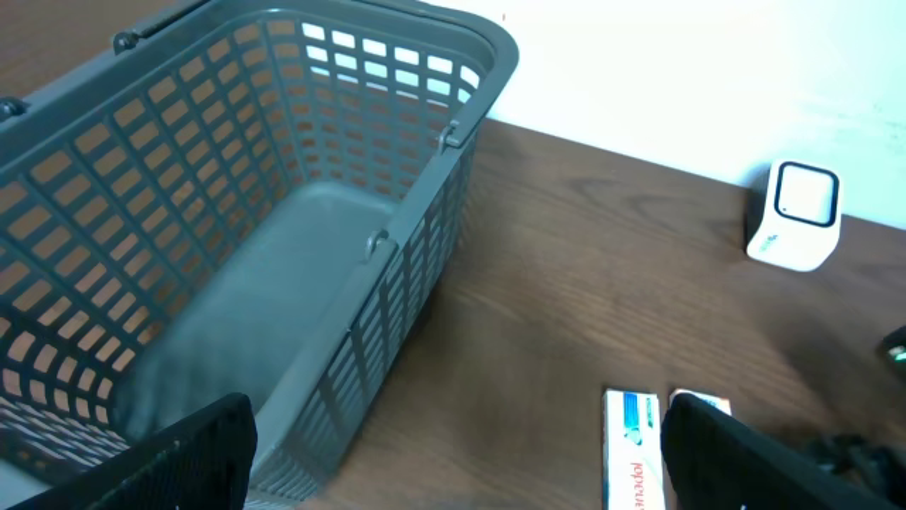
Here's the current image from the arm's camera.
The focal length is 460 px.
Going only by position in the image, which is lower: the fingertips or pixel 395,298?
The fingertips are lower in the image.
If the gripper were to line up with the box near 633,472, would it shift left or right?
Right, that's it.
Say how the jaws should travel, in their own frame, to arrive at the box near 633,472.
Move 0.162 m to the right, 0.290 m down and 0.218 m forward.
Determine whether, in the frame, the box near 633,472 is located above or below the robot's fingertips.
In the frame, the box near 633,472 is below the robot's fingertips.
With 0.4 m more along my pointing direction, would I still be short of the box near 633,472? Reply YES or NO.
NO
